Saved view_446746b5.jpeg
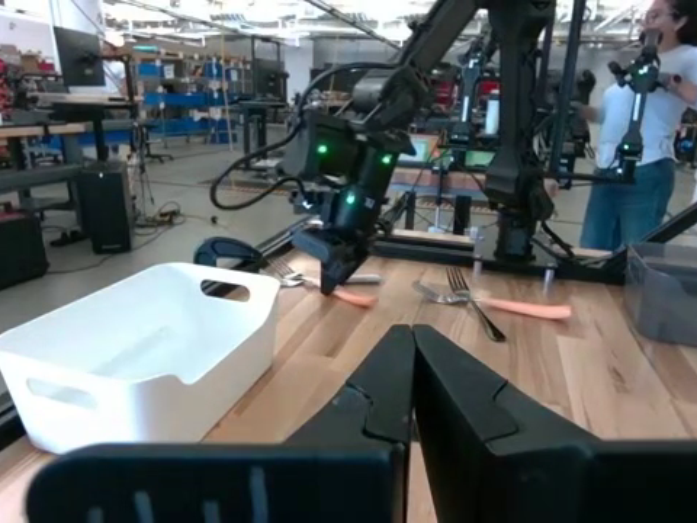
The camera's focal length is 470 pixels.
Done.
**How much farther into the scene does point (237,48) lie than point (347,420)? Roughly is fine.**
About 466 centimeters.

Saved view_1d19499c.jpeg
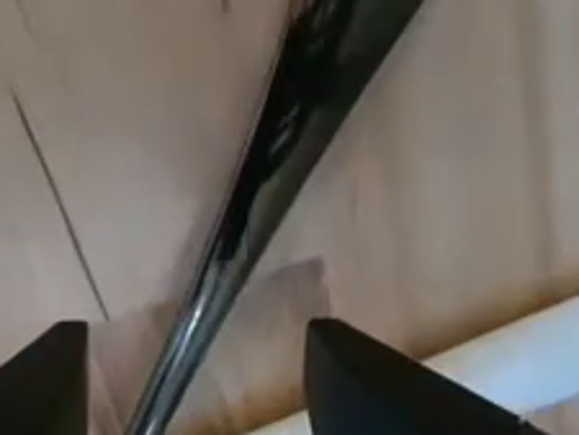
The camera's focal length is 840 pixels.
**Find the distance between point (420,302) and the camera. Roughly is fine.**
About 14 centimeters.

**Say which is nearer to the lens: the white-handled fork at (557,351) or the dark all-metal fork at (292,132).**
The dark all-metal fork.

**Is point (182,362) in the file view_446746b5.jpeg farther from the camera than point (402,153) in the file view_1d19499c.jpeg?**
Yep.

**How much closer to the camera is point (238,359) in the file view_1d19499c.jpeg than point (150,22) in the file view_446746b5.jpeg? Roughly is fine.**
446 centimeters.

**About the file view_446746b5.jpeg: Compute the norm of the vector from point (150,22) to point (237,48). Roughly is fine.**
About 83 centimeters.

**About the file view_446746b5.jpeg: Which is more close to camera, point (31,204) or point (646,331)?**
Point (646,331).

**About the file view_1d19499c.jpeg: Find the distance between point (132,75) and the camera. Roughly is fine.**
About 11 centimeters.

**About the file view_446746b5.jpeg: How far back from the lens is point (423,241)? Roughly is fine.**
About 82 centimeters.

